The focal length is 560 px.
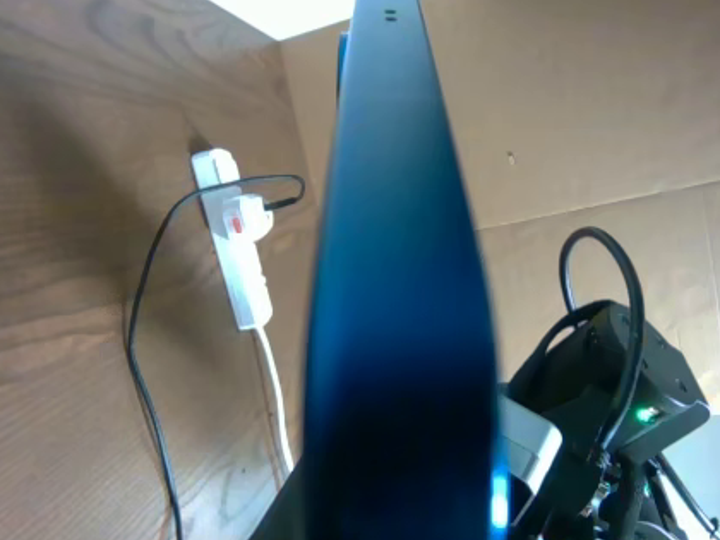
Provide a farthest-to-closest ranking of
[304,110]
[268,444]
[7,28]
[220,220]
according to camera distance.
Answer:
[304,110]
[268,444]
[220,220]
[7,28]

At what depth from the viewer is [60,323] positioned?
1.275 feet

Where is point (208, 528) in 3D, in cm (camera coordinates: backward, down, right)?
(-50.7, 23.4, -13.7)

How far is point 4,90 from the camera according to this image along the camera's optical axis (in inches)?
14.88

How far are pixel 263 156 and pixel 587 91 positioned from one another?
52.0 centimetres

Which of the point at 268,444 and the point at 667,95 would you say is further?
the point at 667,95

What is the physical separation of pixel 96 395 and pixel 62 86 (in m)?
0.24

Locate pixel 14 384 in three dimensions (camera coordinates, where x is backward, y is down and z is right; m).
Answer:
(-0.343, 0.070, -0.210)

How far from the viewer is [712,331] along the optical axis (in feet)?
2.90

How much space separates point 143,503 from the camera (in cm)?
43.2

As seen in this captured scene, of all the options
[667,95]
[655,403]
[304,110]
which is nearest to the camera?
[655,403]

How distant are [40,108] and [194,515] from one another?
35.4cm

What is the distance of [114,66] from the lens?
50.6 centimetres

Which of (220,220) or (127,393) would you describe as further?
(220,220)

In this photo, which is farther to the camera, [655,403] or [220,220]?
[220,220]

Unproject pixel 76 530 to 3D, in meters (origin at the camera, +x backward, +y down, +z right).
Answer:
(-0.366, 0.170, -0.184)

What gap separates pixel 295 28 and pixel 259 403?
0.64 m

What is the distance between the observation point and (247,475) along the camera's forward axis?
0.60 meters

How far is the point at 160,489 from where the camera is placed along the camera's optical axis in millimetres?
455

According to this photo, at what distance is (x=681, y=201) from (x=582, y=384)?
0.76 meters

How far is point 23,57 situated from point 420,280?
0.45 meters

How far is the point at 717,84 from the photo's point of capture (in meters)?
0.82

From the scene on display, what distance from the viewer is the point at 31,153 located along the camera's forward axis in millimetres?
392
